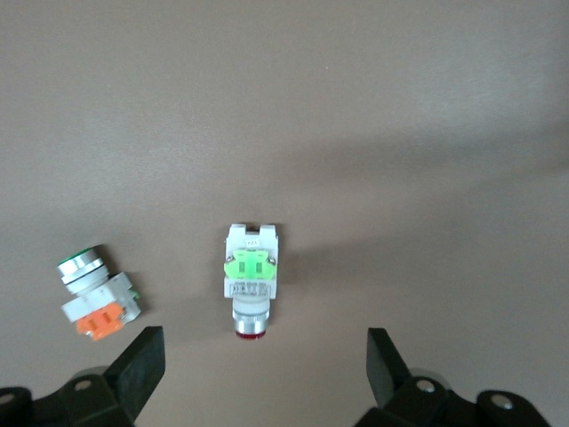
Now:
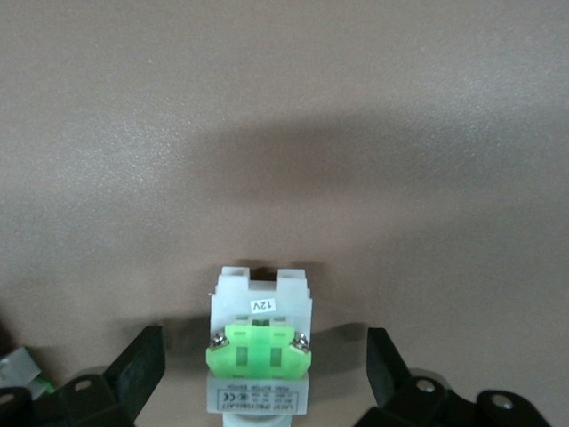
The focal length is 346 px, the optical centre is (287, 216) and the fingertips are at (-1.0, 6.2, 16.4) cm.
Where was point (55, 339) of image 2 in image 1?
[140, 267]
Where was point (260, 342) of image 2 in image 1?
[250, 259]
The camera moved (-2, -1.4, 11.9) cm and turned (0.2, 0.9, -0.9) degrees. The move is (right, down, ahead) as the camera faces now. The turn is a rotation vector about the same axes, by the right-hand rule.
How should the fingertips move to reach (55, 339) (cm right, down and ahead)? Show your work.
In image 1: (140, 267)
Lens distortion: small
Corrected for the turn = (140, 267) rotated by (-0.2, -0.9, 0.9) degrees = (133, 266)
Shift in x = 133 - 55 = 78 px
Pixels from centre = 133 - 287 = -154 px
Depth = (focal length * move right - pixels from centre * move ahead) / shift = (346 * (-2) - (-154) * 11.9) / 78 = (-692 - (-1832.6)) / 78 = 1140.6 / 78 = 14.6 cm
Right of the camera = (x - centre x) * depth / focal length = (55 - 287) * 14.6 / 346 = -9.8 cm
Down from the camera = (y - centre y) * depth / focal length = (339 - 216) * 14.6 / 346 = 5.2 cm
From the fingertips = (right, down, depth) - fingertips = (-9.8, 5.2, 14.6) - (-1.0, 6.2, 16.4) = (-8.8, -1.0, -1.8) cm
Between the fingers? no
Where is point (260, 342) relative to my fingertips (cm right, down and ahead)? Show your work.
In image 1: (250, 259)
Lens distortion: small
Corrected for the turn = (250, 259) rotated by (-0.2, -0.9, 0.9) degrees = (244, 260)
Shift in y = 260 - 342 = -82 px
Pixels from centre = 260 - 216 = 44 px
Depth = (focal length * move down - pixels from centre * move ahead) / shift = (346 * (-1.4) - 44 * 11.9) / (-82) = (-484.4 - 523.6) / (-82) = -1008 / (-82) = 12.3 cm
Right of the camera = (x - centre x) * depth / focal length = (260 - 287) * 12.3 / 346 = -1.0 cm
Down from the camera = (y - centre y) * depth / focal length = (342 - 216) * 12.3 / 346 = 4.5 cm
From the fingertips = (right, down, depth) - fingertips = (-1.0, 4.5, 12.3) - (-1.0, 6.2, 16.4) = (0.0, -1.7, -4.1) cm
Between the fingers? no
